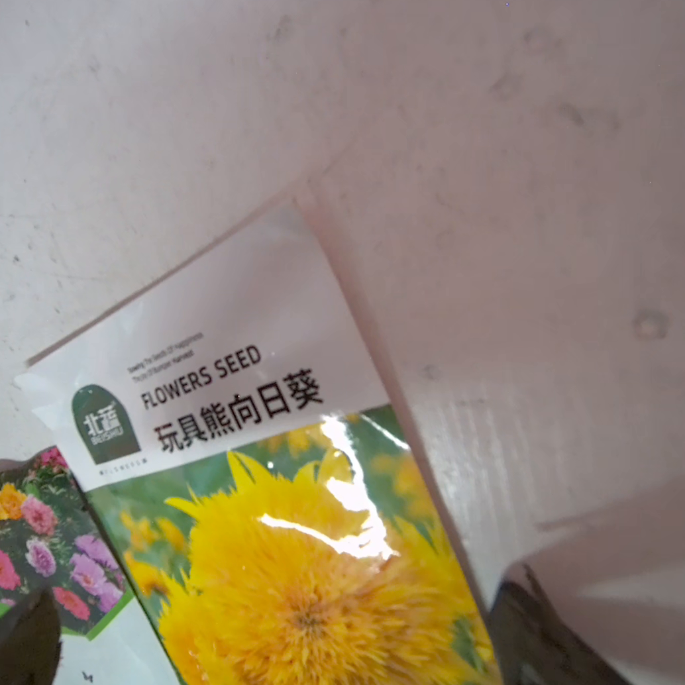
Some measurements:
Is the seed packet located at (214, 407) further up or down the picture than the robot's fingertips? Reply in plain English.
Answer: In the picture, the seed packet located at (214, 407) appears further up.
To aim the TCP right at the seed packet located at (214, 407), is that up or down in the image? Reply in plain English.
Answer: Up.
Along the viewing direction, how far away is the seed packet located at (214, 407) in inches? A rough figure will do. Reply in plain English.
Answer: It's roughly 5 inches from the lens.
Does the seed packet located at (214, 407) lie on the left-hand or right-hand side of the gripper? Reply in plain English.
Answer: It's left for the seed packet located at (214, 407).
